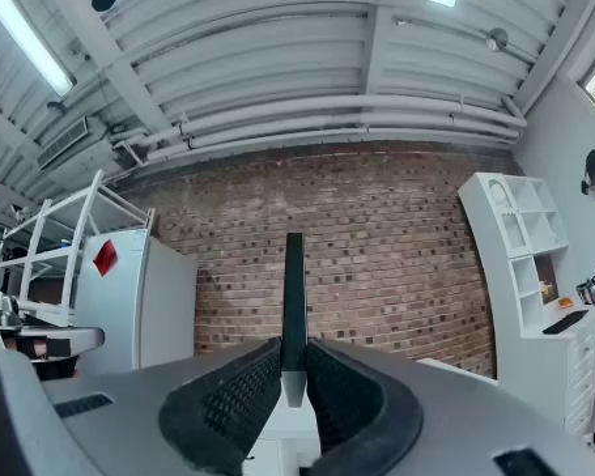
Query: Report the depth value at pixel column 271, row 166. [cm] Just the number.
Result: 161.4
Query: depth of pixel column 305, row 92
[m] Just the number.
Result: 1.500
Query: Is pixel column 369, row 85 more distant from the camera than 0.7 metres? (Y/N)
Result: Y.
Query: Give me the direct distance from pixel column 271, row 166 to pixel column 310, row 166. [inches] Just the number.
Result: 12.9
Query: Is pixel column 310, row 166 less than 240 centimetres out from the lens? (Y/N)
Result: Y.
